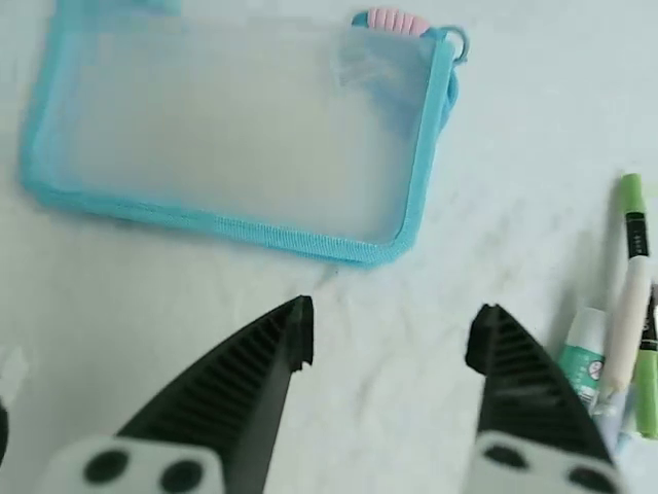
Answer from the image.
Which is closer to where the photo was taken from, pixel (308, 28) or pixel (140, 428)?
pixel (140, 428)
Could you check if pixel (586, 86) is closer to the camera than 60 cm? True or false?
true
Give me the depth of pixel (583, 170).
roughly 26.8 cm
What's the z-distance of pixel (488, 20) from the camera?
roughly 27.6 cm
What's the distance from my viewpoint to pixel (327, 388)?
roughly 25.0 cm
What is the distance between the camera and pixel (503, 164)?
roughly 26.7 cm
